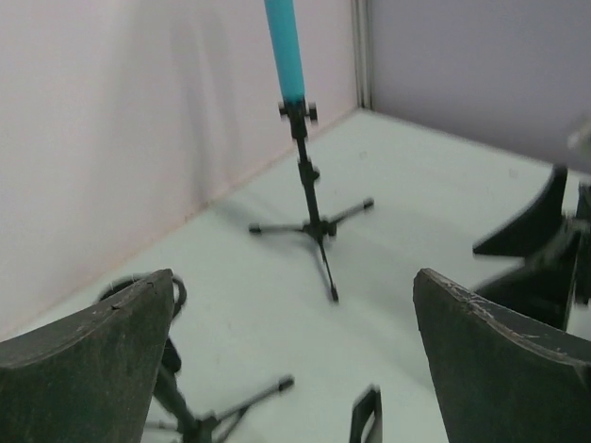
Does the stand clip @ 364,420 appear on the left or right relative to the tool tip?
Right

